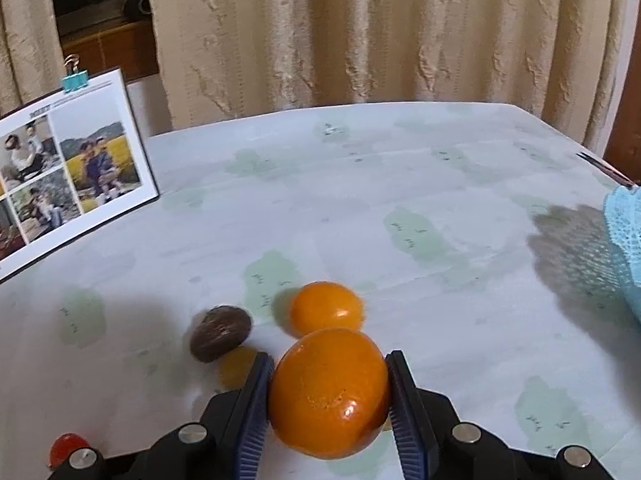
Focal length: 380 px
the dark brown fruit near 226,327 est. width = 2.5 centimetres
